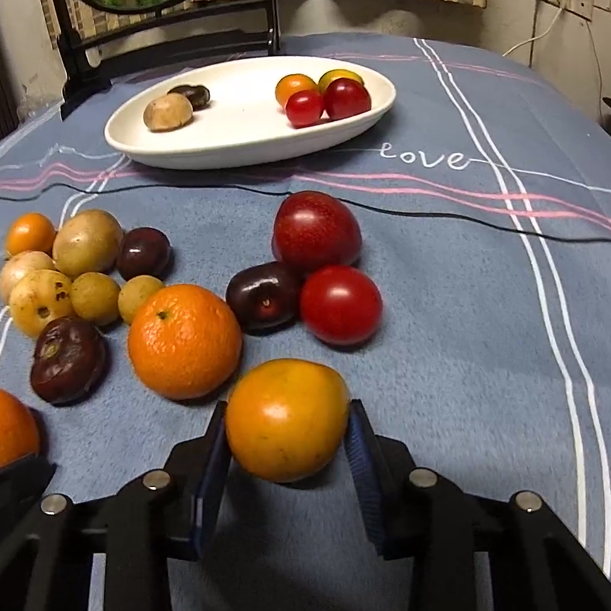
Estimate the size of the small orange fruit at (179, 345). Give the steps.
True size ≈ 4.3 cm
Opposite edges: (142, 383), (224, 301)
Size in the image = sqrt((224 - 142)^2 + (383 - 301)^2) = 116 px
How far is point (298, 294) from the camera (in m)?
0.147
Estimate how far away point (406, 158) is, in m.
0.227
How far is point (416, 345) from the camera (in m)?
0.144
